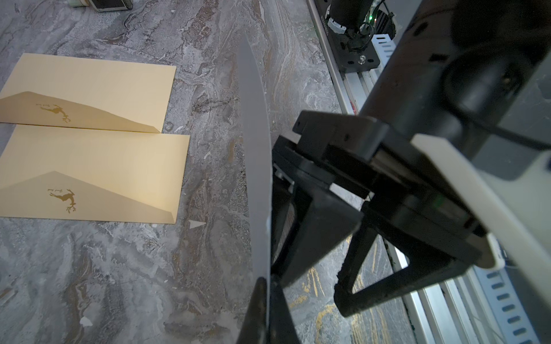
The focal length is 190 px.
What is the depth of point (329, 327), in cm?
20.2
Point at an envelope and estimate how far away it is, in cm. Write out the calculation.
Location: (71, 167)
Opposite edges: (90, 220), (95, 129)
Size in the image = sqrt((95 - 90)^2 + (220 - 129)^2) = 91 px
Actual size: about 10.9 cm
Depth = focal length * actual size / size in the image = 190 * 10.9 / 91 = 22.8 cm
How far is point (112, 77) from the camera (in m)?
0.278
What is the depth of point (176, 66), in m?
0.292
